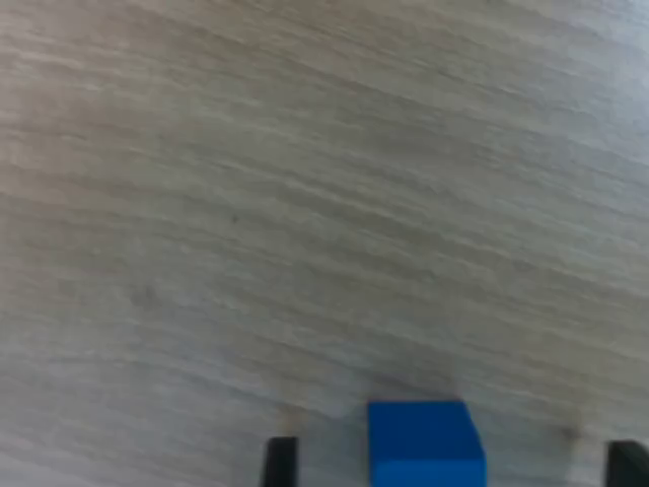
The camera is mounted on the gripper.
**Question:** How much distance separates the camera from the blue cube at (424, 445)?
A. 0.052 meters
B. 0.142 meters
C. 0.086 meters
**Answer:** B

**Question:** For this image, determine the depth of the surface at (525, 162).
A. 0.085 meters
B. 0.145 meters
**Answer:** B

**Question:** So is the surface at (472, 210) further from the camera than 0.3 meters, would you say?
A. Yes
B. No
**Answer:** B

